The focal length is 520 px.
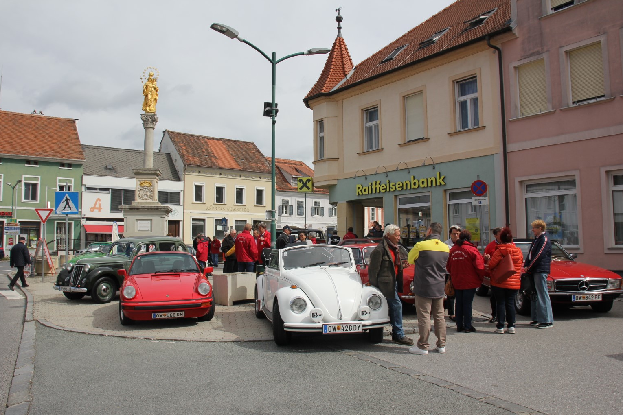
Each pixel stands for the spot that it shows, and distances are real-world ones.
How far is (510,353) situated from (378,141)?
14464 millimetres

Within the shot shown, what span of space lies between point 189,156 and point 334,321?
47.0 metres

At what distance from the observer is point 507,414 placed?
4515 millimetres

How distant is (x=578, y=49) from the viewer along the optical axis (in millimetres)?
14524

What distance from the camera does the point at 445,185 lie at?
17.7m

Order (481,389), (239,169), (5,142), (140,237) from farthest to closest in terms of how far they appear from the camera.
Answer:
(239,169), (5,142), (140,237), (481,389)

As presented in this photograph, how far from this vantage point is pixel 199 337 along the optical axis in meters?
8.31

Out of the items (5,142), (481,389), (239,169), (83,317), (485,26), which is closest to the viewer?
(481,389)

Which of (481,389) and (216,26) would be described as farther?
(216,26)

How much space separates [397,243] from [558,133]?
9490 millimetres

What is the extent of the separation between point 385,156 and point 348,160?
2206 mm

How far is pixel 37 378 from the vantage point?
19.9 ft

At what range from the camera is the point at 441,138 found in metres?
17.9

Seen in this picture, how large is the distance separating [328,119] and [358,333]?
15300mm

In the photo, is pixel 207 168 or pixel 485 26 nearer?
pixel 485 26

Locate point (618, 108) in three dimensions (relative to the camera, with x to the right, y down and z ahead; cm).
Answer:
(798, -259, 1350)

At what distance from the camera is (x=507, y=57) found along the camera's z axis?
16.1 metres

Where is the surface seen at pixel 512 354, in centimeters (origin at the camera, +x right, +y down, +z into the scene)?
(263, 192, 681)

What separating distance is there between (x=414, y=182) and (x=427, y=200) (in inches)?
32.5

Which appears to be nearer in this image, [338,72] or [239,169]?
[338,72]

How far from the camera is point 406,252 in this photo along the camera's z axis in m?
11.3

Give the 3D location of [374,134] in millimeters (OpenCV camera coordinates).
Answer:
(2531, -2940, 20943)

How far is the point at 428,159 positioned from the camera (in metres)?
18.3
